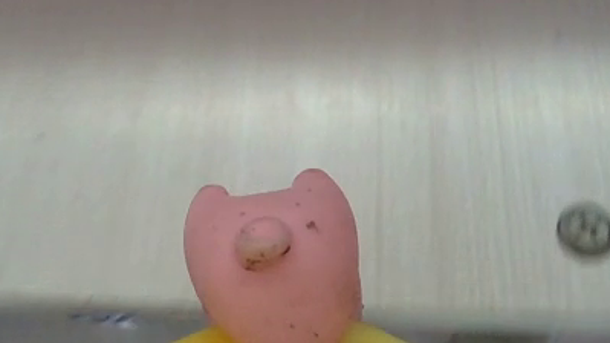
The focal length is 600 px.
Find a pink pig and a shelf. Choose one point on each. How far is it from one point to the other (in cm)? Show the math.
Pink pig: at (265, 276), depth ≈ 7.9 cm
Shelf: at (181, 0), depth ≈ 17.8 cm
Gap in the image plane ≈ 6.5 cm
Depth gap = 17.8 - 7.9 = 9.9 cm
Total distance = √(gap in the image plane² + depth gap²) = √(6.5² + 9.9²) = 11.8 cm
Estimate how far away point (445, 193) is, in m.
0.142
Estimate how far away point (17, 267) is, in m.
0.151
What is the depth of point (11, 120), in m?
0.169
